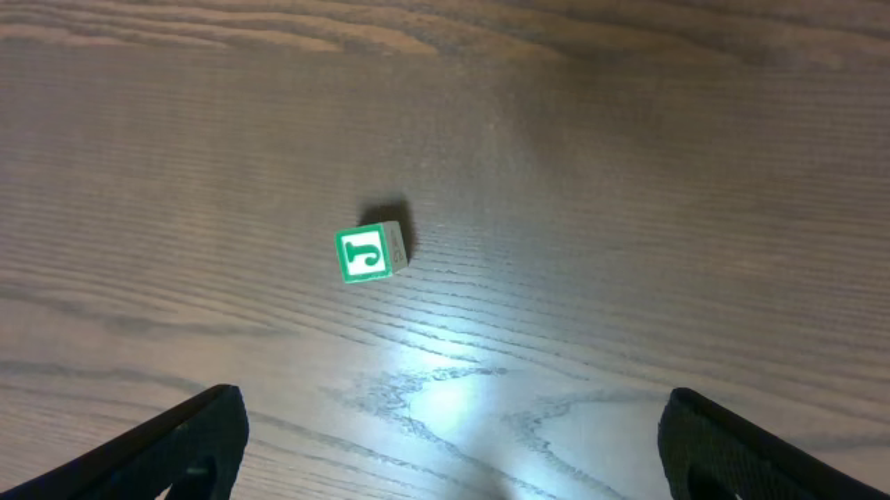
Operator: I want to know how far the green block at <371, 256> is from the camera. In centimetres, please.
Robot: approx. 25cm
Operator: Relative to where the hand is now, is the green block at <371, 256> left or right?
Robot: left
